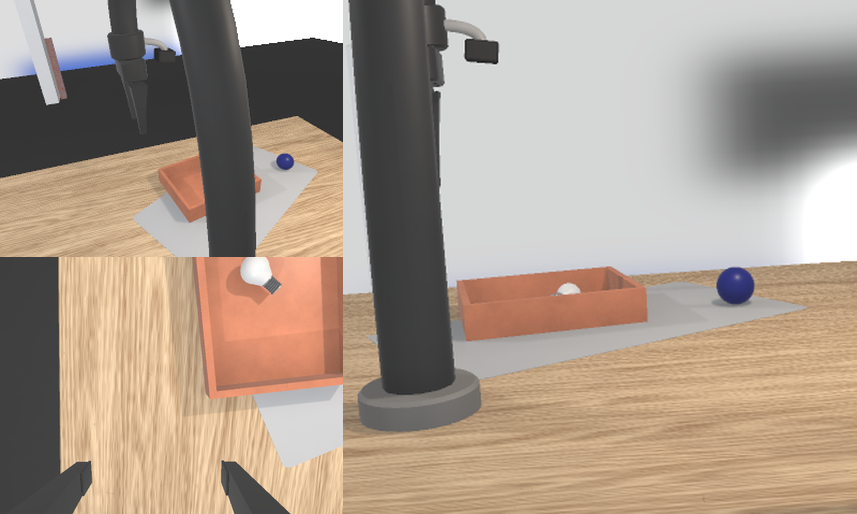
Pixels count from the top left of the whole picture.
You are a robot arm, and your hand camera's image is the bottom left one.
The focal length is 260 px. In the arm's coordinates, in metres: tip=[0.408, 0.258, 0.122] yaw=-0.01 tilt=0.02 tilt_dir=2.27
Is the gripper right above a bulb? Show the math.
Bulb: pixel (259, 273)
Going straight down, the gripper lands at: (165, 413)
Error right in the image ~ 0.096 m
Error up in the image ~ 0.147 m
Image right, in the arm's axes = (cos(yaw), sin(yaw)) = (cos(-0.01), sin(-0.01)) = (1.000, -0.010)
Image up, in the arm's axes = (-sin(yaw), cos(yaw)) = (0.010, 1.000)
Move = error right * image right + error up * image up = 0.096 * (1.000, -0.010) + 0.147 * (0.010, 1.000) = (0.097, 0.146) m
New position = tip + move = (0.408, 0.258) + (0.097, 0.146) = (0.505, 0.404) m
Distance to move = sqrt(0.097**2 + 0.146**2) = 0.175 m
Lined up (within 0.02 m)? 0.175 >= 0.02, so no
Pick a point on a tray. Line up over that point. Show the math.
Tray: pixel (270, 326)
Going straight down, the gripper lands at: (165, 413)
Error right in the image ~ 0.117 m
Error up in the image ~ 0.099 m
Image right, in the arm's axes = (cos(yaw), sin(yaw)) = (cos(-0.01), sin(-0.01)) = (1.000, -0.010)
Image up, in the arm's axes = (-sin(yaw), cos(yaw)) = (0.010, 1.000)
Move = error right * image right + error up * image up = 0.117 * (1.000, -0.010) + 0.099 * (0.010, 1.000) = (0.118, 0.098) m
New position = tip + move = (0.408, 0.258) + (0.118, 0.098) = (0.526, 0.356) m
Distance to move = sqrt(0.118**2 + 0.098**2) = 0.153 m
Lined up before moving (within 0.02 m)? 0.153 >= 0.02, so no
